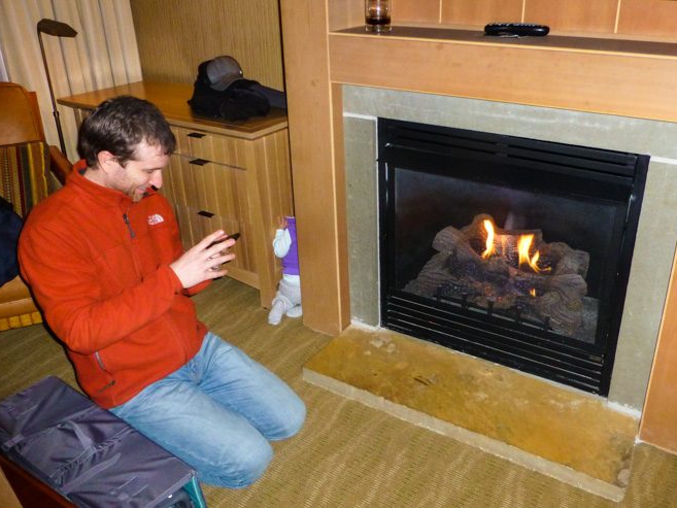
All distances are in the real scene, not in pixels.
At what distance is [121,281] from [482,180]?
1092 mm

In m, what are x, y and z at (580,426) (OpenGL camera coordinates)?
(0.74, -0.53, -1.91)

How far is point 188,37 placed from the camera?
3.10 m

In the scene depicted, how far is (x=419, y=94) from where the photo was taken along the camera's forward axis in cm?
193

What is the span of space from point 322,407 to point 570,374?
0.83 metres

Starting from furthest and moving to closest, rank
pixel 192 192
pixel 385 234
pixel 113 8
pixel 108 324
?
pixel 113 8 > pixel 192 192 > pixel 385 234 > pixel 108 324

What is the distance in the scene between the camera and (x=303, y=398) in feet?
7.13

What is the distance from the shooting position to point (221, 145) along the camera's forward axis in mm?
2468

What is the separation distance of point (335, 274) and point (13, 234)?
116cm

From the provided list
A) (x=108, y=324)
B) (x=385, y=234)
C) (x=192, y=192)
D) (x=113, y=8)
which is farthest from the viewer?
(x=113, y=8)

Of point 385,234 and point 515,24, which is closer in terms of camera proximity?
point 515,24

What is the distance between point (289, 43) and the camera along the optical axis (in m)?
2.05

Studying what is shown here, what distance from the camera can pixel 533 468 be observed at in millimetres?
1839

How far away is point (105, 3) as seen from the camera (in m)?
3.19

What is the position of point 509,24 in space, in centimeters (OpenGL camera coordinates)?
(48, 65, -176)

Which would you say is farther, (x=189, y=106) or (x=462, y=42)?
(x=189, y=106)

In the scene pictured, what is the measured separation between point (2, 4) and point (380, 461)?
2.62 metres

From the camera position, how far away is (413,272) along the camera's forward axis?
7.67ft

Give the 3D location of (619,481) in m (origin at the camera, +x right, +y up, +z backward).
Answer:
(0.78, -0.63, -1.72)

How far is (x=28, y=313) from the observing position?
7.77ft

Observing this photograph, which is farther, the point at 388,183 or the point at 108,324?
the point at 388,183

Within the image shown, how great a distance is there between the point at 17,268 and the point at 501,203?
1711 mm

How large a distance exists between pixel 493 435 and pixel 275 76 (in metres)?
1.81
